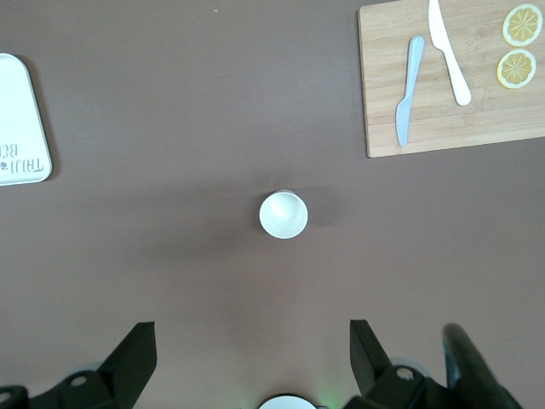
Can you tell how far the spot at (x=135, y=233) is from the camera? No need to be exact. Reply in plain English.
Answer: The depth is 625 millimeters.
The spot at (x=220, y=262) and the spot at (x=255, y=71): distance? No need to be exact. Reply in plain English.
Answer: Approximately 353 millimeters.
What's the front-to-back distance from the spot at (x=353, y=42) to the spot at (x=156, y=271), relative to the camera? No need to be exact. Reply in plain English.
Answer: Around 100 millimeters, I think.
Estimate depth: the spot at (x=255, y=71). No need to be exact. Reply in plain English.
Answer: The spot at (x=255, y=71) sits about 556 millimeters away.
